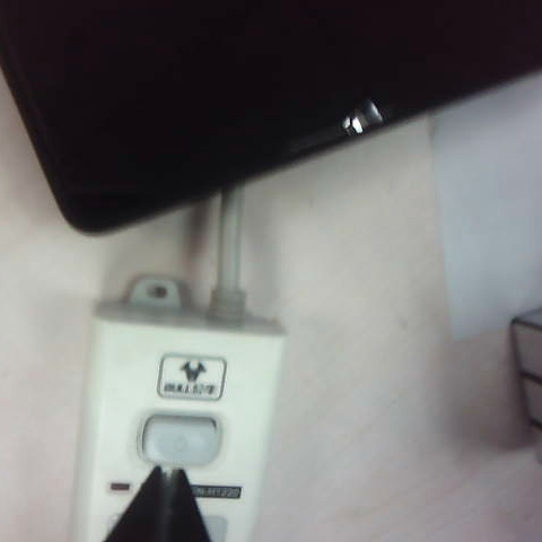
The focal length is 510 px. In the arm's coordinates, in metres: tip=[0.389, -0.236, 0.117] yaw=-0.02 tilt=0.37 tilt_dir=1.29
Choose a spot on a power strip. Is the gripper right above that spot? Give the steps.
Power strip: pixel (182, 381)
Spot straight below the gripper: (167, 384)
Error right in the picture ≈ 0.004 m
Error up in the picture ≈ 0.001 m
Picture right, in the arm's axes = (cos(yaw), sin(yaw)) = (cos(-0.02), sin(-0.02)) = (1.000, -0.020)
Picture up, in the arm's axes = (-sin(yaw), cos(yaw)) = (0.020, 1.000)
Move = error right × picture right + error up × picture up = 0.004 × (1.000, -0.020) + 0.001 × (0.020, 1.000) = (0.004, 0.001) m
Target = tip + move = (0.389, -0.236) + (0.004, 0.001) = (0.393, -0.235) m
Distance to move = √(0.004² + 0.001²) = 0.004 m
Lined up (within 0.02 m)? 0.004 < 0.02, so yes
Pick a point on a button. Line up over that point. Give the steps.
Button: pixel (177, 440)
Spot straight below the gripper: (167, 384)
Error right in the picture ≈ 0.002 m
Error up in the picture ≈ -0.017 m
Picture right, in the arm's axes = (cos(yaw), sin(yaw)) = (cos(-0.02), sin(-0.02)) = (1.000, -0.020)
Picture up, in the arm's axes = (-sin(yaw), cos(yaw)) = (0.020, 1.000)
Move = error right × picture right + error up × picture up = 0.002 × (1.000, -0.020) + (-0.017) × (0.020, 1.000) = (0.002, -0.017) m
Target = tip + move = (0.389, -0.236) + (0.002, -0.017) = (0.391, -0.253) m
Distance to move = √(0.002² + (-0.017)²) = 0.017 m
Lined up already (within 0.02 m)? 0.017 < 0.02, so yes
